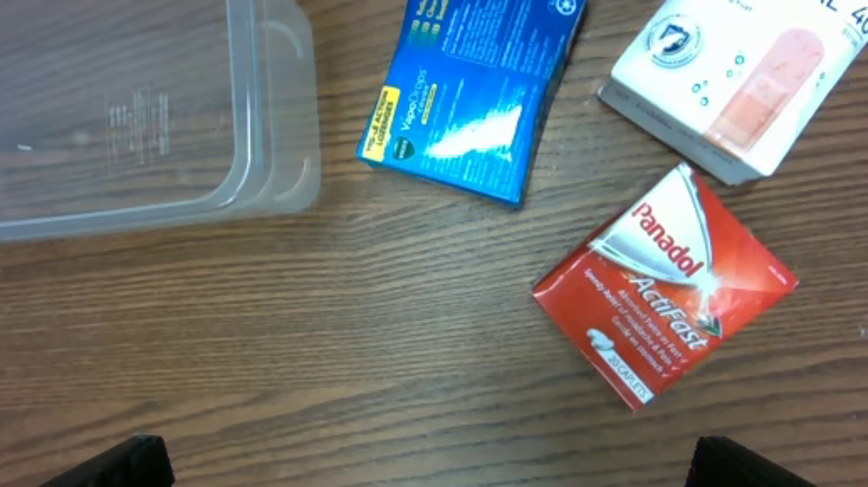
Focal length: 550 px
Does the red box seen at x=670, y=277 stretch wider than 60mm? (Y/N)
Y

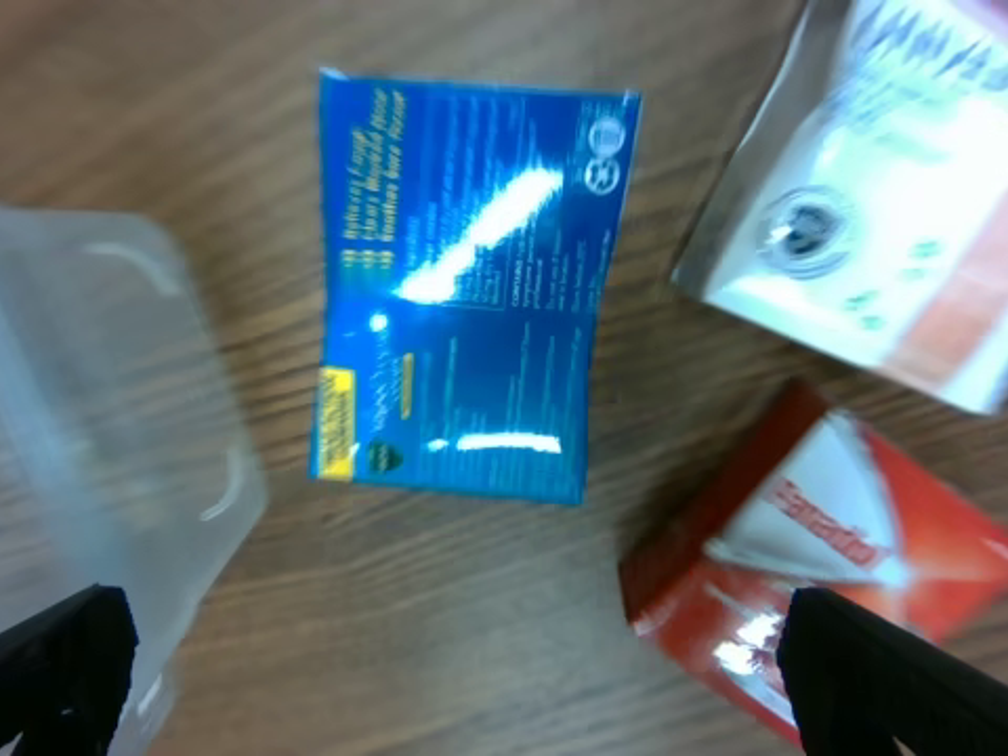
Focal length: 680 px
Does the blue box seen at x=475, y=171 stretch wider than 50mm? (Y/N)
Y

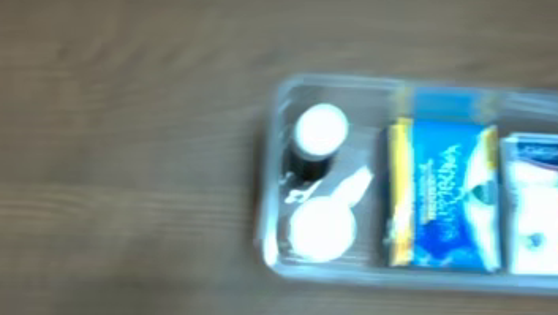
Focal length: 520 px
Does the white cap seen at x=321, y=127 stretch wider than 80mm? (Y/N)
N

